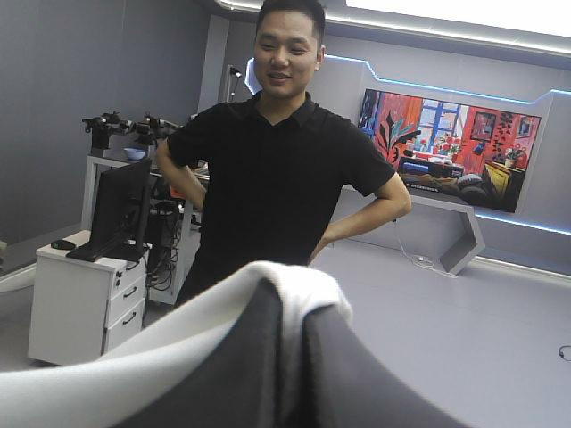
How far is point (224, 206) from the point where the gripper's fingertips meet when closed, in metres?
1.155

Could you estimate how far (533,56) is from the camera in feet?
10.294

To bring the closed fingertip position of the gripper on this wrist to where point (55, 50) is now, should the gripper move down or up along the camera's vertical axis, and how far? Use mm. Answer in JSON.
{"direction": "up", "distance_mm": 802}

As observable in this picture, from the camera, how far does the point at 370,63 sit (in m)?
3.440

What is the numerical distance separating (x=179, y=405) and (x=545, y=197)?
167.18 inches

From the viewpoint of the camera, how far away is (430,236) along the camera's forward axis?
3.964 m

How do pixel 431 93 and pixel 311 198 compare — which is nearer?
pixel 311 198

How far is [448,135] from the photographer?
11.564ft

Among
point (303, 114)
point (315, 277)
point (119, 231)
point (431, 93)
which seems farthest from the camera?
point (431, 93)

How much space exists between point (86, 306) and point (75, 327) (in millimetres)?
132

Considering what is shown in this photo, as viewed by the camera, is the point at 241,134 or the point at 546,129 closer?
the point at 241,134

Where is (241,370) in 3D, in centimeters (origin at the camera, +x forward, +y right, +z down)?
(7.5, -0.7, 3.0)

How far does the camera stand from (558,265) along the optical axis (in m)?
3.918

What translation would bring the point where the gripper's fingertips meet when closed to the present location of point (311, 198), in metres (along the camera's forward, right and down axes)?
(1.091, 0.074, -0.018)

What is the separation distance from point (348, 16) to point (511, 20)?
1.057m

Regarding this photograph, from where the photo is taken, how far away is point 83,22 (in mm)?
2516

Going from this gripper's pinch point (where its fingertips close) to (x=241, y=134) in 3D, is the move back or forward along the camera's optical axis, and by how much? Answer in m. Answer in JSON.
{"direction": "forward", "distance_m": 1.083}

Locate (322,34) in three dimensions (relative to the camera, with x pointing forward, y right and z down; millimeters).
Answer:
(1089, 94, -392)

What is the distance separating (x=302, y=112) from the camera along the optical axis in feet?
3.868

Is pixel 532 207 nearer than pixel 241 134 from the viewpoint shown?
No

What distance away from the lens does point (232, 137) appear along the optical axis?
121.4 centimetres

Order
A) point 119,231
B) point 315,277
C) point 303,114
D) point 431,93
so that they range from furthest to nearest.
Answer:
point 431,93 → point 119,231 → point 303,114 → point 315,277

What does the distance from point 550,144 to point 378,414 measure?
13.654 ft

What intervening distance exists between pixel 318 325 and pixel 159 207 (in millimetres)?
2731

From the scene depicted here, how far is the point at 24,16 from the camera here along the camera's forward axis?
216.7 cm

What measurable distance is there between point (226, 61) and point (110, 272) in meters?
2.265

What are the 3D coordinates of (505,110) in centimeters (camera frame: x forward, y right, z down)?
(346.7, 172.3, -65.0)
